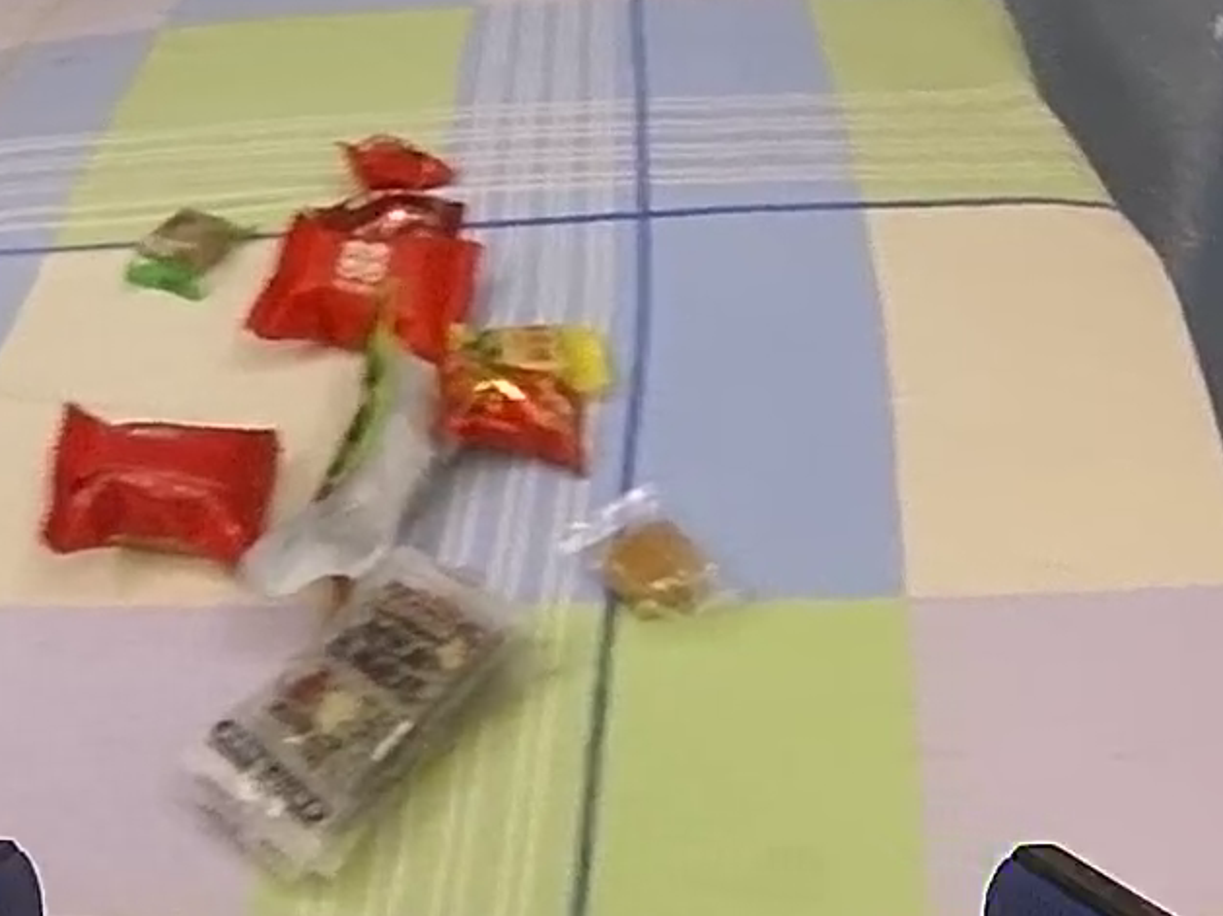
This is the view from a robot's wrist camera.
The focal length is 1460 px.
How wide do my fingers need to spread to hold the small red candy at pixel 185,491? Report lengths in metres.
0.036 metres
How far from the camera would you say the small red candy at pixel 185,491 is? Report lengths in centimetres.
38.8 centimetres
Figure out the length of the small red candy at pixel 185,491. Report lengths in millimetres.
62 millimetres
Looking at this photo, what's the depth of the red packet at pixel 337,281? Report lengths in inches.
17.6 inches
